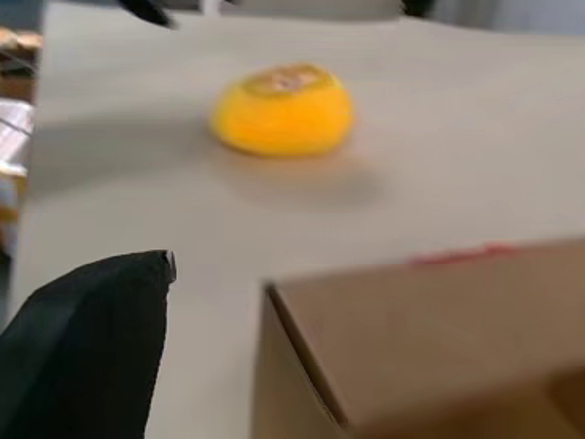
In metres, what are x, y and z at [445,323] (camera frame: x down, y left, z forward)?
(0.027, -0.041, 0.164)

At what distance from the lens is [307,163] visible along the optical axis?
44.4cm

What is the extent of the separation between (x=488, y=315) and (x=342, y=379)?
0.049m

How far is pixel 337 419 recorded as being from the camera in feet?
0.456

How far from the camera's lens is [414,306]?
0.556ft

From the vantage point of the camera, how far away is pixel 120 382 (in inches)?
3.19

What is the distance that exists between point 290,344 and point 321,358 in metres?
0.013

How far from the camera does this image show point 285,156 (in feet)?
1.447

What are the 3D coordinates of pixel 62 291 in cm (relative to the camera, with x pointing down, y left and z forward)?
(0.8, 2.7, 7.7)

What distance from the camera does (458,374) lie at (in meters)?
0.148

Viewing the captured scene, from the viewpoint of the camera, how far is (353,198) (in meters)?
0.408

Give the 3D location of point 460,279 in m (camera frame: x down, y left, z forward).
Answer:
(0.017, -0.049, 0.180)

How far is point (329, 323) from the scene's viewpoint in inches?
6.34

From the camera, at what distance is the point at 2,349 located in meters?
0.068
